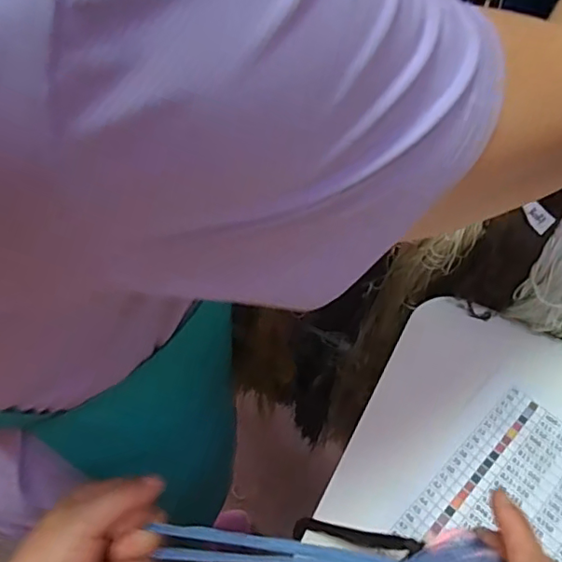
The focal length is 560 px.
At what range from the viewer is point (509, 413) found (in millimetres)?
470

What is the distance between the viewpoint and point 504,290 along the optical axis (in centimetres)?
49.2

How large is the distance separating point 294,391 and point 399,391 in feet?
1.089

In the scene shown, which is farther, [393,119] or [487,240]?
[487,240]

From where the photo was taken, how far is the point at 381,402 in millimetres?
470

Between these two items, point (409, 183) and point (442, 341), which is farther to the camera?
point (442, 341)

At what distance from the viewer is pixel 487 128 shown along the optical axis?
0.673 feet

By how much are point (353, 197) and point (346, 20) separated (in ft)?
0.193

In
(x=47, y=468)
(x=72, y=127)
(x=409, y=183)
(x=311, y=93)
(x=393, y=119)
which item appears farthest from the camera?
(x=47, y=468)

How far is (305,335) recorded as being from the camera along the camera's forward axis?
700 mm

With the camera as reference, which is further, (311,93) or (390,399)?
(390,399)

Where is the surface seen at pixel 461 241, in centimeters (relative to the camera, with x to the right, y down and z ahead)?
(16.0, -3.4, 49.3)

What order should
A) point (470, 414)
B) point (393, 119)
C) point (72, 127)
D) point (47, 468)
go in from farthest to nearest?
point (470, 414), point (47, 468), point (393, 119), point (72, 127)

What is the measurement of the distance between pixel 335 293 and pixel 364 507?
25.2 centimetres

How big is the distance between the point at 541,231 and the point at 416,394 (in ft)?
0.568

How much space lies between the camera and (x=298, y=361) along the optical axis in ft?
2.389

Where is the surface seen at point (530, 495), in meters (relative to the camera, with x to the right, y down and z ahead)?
(0.196, 0.168, 0.432)

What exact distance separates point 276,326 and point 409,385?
21.9 centimetres

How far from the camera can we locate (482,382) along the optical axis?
48.7cm

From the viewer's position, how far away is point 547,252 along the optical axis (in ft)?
1.541

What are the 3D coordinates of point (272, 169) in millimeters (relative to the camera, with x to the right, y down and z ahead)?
(-2, -30, 152)

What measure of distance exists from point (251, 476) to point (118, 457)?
818 mm

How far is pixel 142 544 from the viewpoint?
0.331 meters
